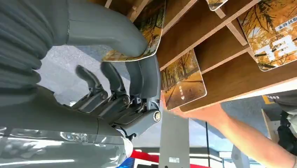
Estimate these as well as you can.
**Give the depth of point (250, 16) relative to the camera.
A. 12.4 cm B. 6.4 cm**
A

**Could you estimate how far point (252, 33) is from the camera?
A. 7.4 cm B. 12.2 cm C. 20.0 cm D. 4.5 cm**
B

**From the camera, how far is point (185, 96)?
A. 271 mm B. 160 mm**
B

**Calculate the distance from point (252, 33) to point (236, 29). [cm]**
1.4 cm

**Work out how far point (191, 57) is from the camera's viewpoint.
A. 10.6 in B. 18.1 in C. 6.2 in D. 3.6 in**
C

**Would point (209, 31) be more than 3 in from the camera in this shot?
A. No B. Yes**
B

